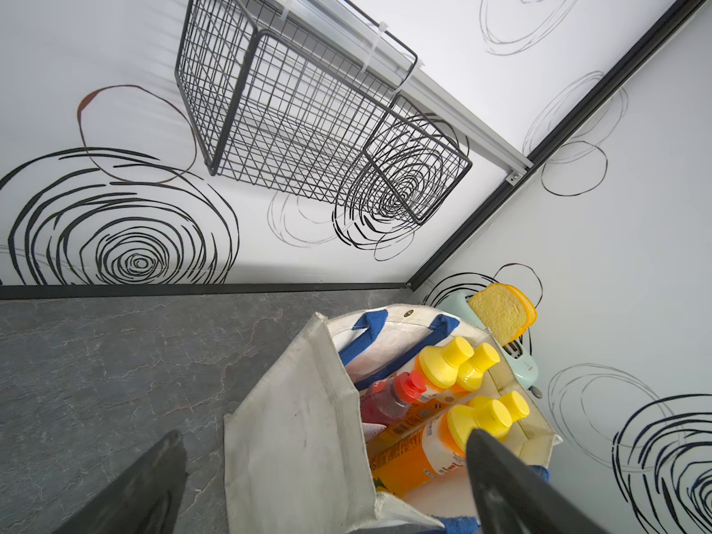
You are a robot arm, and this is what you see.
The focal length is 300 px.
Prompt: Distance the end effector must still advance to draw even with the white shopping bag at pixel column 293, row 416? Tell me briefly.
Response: Roughly 12.9 cm ahead of the tips.

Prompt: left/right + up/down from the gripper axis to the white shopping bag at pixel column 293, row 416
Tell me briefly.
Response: It's 2.9 cm left and 15.2 cm down.

